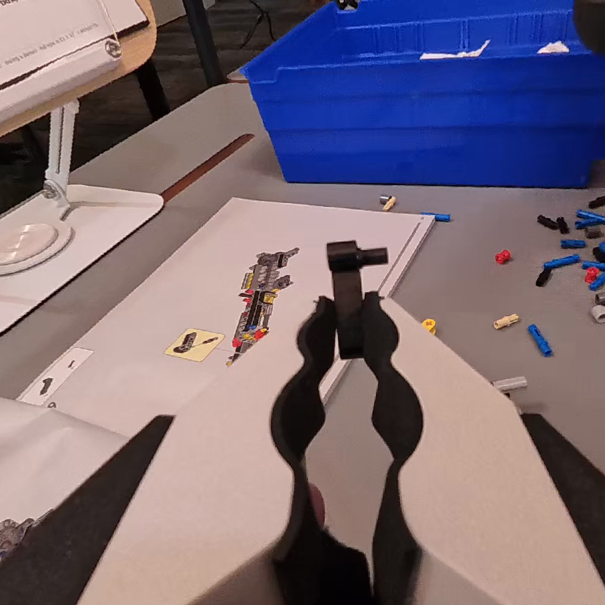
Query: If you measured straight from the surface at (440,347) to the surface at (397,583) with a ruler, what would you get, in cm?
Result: 11.6 cm
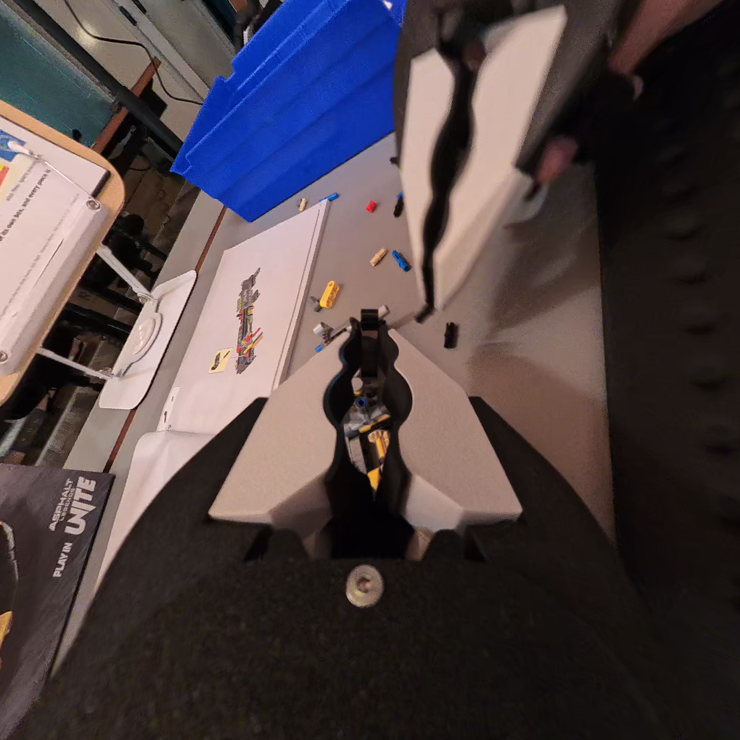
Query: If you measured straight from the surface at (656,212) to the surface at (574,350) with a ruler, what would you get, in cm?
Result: 6.7 cm
